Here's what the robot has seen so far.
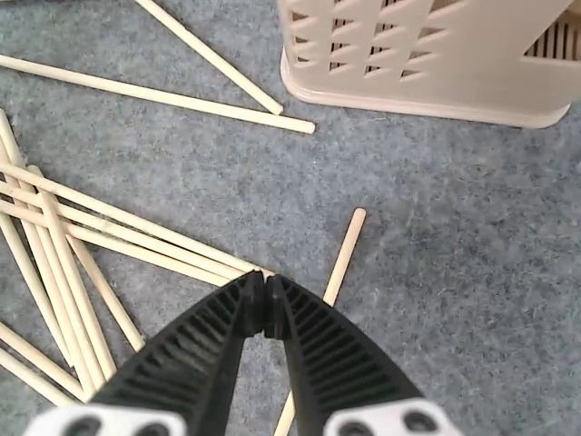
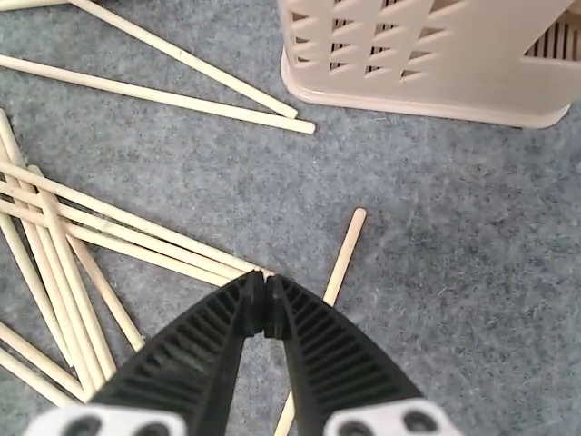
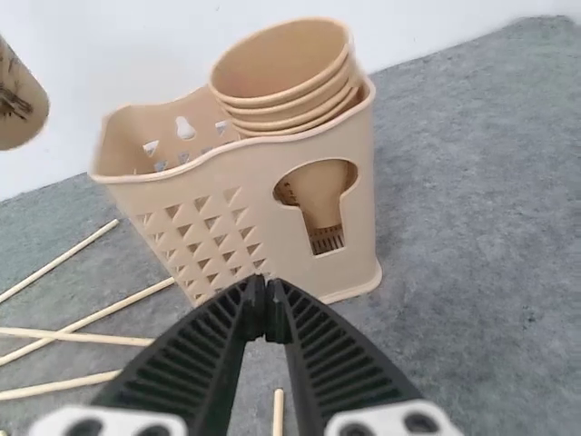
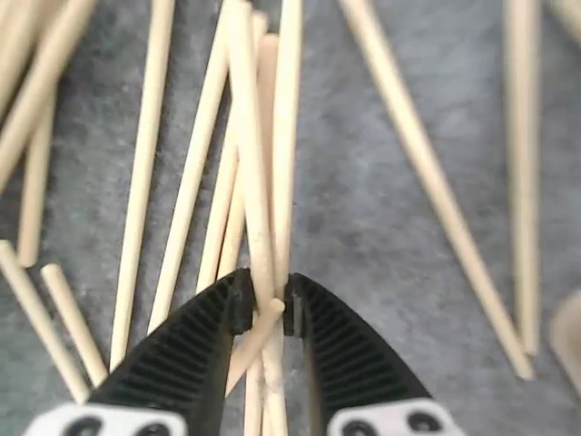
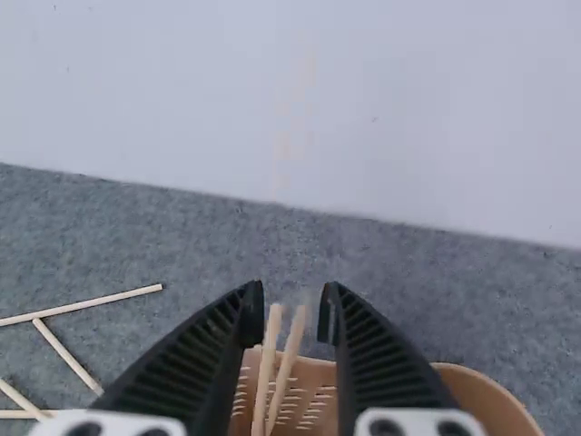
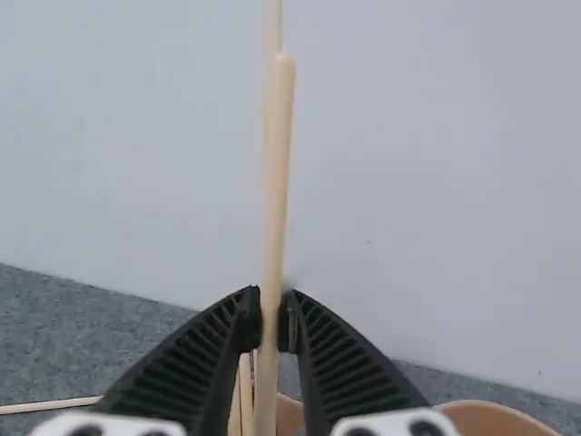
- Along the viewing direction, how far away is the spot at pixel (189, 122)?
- 36.6 cm
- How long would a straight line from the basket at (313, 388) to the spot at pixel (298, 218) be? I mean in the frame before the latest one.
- 24.7 cm
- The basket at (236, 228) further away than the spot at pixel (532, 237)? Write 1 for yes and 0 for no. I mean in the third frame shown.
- 0
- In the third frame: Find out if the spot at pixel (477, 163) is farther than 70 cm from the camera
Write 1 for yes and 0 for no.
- 0
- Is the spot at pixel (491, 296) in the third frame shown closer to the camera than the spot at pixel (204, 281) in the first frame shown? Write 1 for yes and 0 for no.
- 0
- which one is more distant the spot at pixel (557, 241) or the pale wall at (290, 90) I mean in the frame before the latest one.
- The spot at pixel (557, 241)
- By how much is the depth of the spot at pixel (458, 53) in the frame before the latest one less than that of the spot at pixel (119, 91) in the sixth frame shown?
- 4.8 cm
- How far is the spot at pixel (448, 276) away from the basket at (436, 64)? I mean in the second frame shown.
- 9.7 cm
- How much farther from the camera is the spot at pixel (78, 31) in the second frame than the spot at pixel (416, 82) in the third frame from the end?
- 9.9 cm
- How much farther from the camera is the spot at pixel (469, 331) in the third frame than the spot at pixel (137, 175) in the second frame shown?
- 6.0 cm
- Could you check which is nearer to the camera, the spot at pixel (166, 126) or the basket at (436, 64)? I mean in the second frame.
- The basket at (436, 64)
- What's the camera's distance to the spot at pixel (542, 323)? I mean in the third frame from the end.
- 16.2 cm
